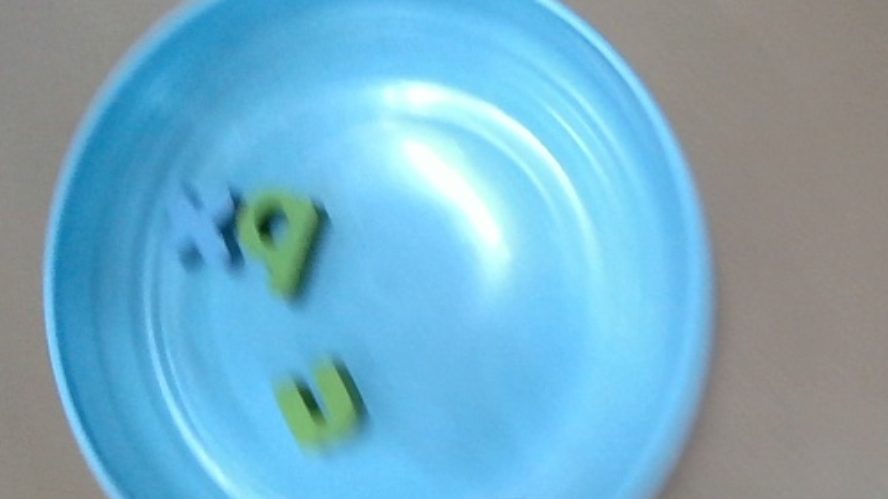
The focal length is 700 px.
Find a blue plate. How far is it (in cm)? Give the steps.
Pixel: (506, 289)
Edges: (50, 345), (695, 195)
Span in pixels = √((695 - 50)² + (345 - 195)²) = 662 px
Real span ≈ 19.7 cm
Distance = focal length · real span / span in pixels = 700 · 19.7 / 662 = 20.8 cm
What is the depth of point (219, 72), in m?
0.216
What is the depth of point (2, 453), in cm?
24.4
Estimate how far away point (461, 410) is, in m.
0.220
